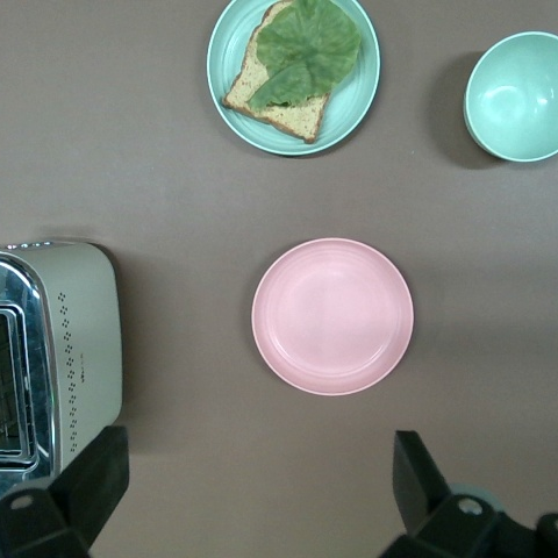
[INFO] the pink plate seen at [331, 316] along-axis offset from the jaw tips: 41.3 cm.
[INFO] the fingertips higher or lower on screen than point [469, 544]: Higher.
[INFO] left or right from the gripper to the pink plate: Right.
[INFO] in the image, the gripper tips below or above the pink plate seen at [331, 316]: Below.
